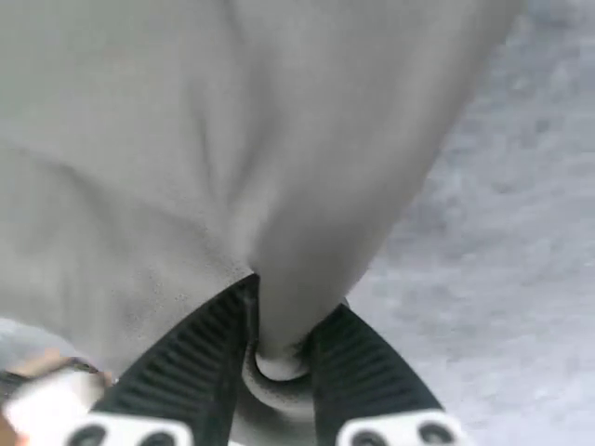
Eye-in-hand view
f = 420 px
Between the spot at (88, 325) and the spot at (451, 62), the one lying at greater depth is the spot at (88, 325).
The spot at (14, 346) and the spot at (232, 252) are 16.6 cm apart.
The depth of the spot at (132, 426) is 7.2 cm.
The Euclidean distance from the spot at (571, 194) to the spot at (132, 426) measures 14.7 cm.
The additional distance from the camera to the spot at (232, 252), beyond the spot at (530, 32), is 4.8 cm.
Given the spot at (14, 346) and the spot at (571, 194), the farther one from the lens is the spot at (14, 346).
